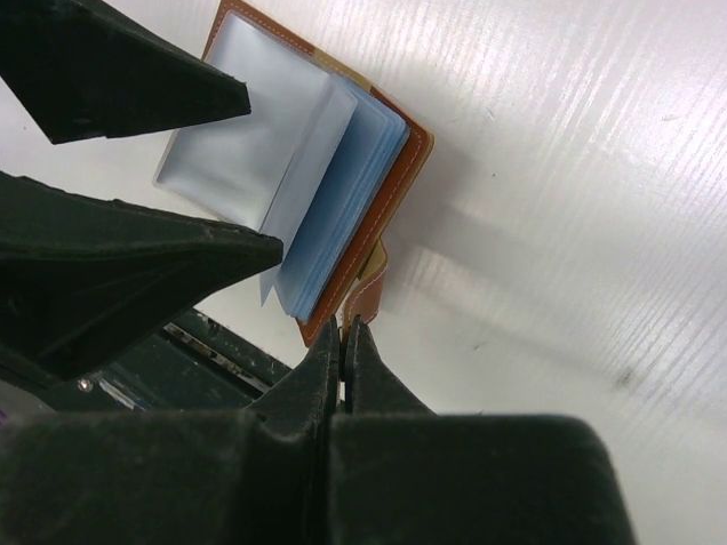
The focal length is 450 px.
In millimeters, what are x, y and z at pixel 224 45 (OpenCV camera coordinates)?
(-62, -102, 199)

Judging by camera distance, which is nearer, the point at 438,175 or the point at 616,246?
the point at 616,246

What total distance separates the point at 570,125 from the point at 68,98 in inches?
7.47

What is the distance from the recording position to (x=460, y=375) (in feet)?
0.723

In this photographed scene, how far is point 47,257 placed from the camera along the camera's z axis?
0.092m

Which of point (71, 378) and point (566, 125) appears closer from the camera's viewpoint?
point (71, 378)

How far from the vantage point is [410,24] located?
0.193 meters

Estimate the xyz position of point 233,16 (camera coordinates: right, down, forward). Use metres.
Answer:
(-0.058, -0.115, 0.200)

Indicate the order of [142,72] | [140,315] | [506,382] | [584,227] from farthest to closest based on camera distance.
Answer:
[506,382]
[584,227]
[142,72]
[140,315]

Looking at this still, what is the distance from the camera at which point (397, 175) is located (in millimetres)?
164

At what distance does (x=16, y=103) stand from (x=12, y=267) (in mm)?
283

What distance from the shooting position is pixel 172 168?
20.7 centimetres

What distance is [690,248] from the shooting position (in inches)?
6.71

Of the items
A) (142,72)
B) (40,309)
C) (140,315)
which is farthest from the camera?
(142,72)

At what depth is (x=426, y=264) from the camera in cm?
21.4

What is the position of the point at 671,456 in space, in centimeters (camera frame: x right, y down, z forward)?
(13.3, 7.9, 19.0)

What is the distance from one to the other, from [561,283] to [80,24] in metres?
0.201

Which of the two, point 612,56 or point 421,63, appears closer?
point 612,56

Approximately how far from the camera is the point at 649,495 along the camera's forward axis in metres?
0.197

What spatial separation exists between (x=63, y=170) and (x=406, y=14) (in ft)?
0.824

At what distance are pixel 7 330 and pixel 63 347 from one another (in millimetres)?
24

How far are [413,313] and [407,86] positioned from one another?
0.106 metres

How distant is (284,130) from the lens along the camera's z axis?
7.36 inches
